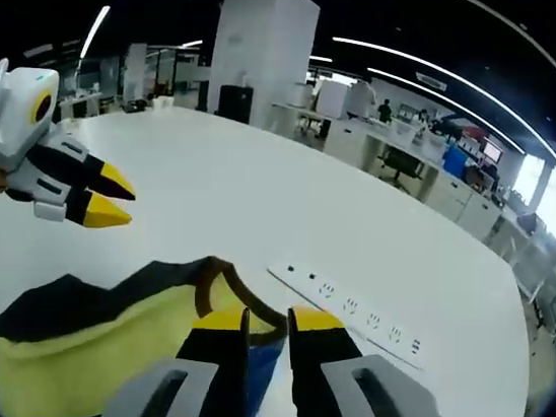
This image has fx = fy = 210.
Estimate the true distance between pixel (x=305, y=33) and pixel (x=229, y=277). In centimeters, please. 340.0
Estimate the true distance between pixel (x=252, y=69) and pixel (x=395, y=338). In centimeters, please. 286.5
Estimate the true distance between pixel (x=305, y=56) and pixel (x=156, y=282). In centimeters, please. 341.0
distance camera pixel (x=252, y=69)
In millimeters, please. 2285
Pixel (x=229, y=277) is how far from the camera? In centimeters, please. 26.3
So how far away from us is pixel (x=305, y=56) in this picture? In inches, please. 102.4
